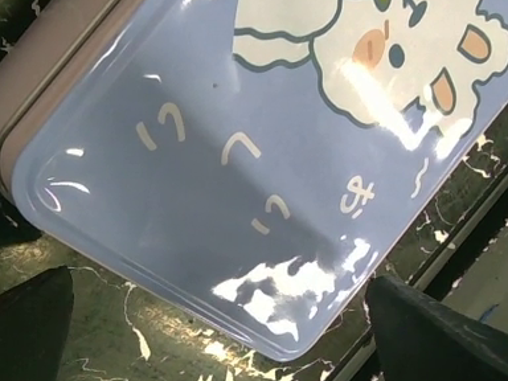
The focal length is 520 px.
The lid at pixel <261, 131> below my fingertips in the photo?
No

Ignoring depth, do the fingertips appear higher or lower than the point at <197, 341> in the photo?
Higher

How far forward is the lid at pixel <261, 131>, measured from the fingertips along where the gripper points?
0.5 inches

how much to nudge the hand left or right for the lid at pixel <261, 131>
Right: 0.4 inches

